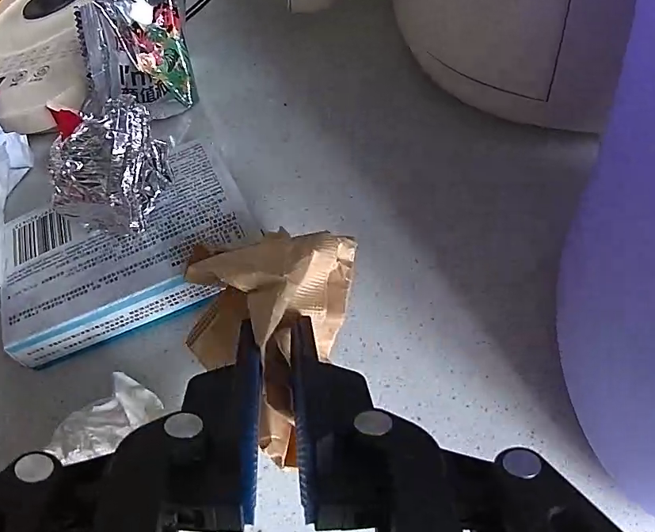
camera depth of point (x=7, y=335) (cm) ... 15.2
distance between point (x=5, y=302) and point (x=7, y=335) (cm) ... 1.4
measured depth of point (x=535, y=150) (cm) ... 20.9
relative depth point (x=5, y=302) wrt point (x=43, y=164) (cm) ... -6.9
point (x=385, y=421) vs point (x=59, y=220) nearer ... point (x=385, y=421)
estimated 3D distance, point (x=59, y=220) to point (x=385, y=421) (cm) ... 15.9
